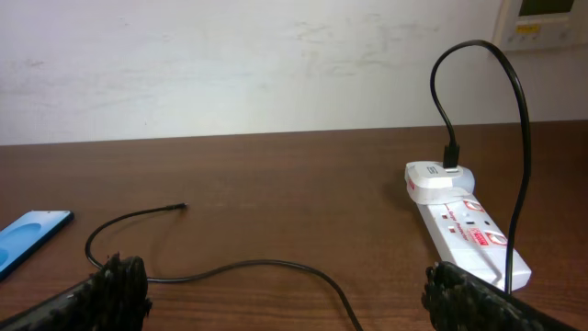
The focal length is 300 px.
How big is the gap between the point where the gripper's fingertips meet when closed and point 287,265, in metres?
0.235

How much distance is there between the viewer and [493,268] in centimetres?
26.7

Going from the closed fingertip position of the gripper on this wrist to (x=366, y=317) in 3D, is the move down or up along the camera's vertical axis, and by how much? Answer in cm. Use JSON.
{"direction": "down", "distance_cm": 10.0}

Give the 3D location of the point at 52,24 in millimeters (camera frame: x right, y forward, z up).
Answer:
(-441, 546, 259)

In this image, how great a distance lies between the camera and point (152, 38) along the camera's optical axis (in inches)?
21.67

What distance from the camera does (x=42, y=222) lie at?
0.402m

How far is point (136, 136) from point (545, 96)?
841 mm

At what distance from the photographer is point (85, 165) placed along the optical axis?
563 mm

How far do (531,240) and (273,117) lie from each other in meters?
0.458

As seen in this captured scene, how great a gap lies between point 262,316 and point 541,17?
63.1 cm

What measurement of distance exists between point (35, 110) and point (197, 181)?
448mm

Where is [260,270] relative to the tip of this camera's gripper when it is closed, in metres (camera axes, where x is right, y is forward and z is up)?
(-0.032, 0.220, -0.077)

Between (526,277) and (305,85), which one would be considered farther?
(305,85)

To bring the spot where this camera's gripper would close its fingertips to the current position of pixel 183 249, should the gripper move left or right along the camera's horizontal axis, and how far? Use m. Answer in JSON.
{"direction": "left", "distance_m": 0.127}

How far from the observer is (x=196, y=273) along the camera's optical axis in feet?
1.041

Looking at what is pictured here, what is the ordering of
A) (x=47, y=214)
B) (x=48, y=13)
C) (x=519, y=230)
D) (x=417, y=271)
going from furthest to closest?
(x=48, y=13), (x=47, y=214), (x=519, y=230), (x=417, y=271)

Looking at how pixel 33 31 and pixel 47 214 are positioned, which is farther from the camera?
pixel 33 31

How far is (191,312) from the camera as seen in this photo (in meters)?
0.277

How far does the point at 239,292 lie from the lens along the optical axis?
11.51 inches

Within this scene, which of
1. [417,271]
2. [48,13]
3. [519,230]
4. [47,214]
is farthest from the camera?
[48,13]

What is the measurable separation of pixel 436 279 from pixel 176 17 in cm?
58.8

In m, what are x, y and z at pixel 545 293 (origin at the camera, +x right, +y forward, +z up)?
(0.231, 0.268, -0.117)

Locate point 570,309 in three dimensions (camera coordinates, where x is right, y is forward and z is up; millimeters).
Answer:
(239, 255, -124)

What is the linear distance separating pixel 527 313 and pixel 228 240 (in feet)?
1.074

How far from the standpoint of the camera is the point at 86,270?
331 millimetres

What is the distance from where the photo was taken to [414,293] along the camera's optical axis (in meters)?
0.278
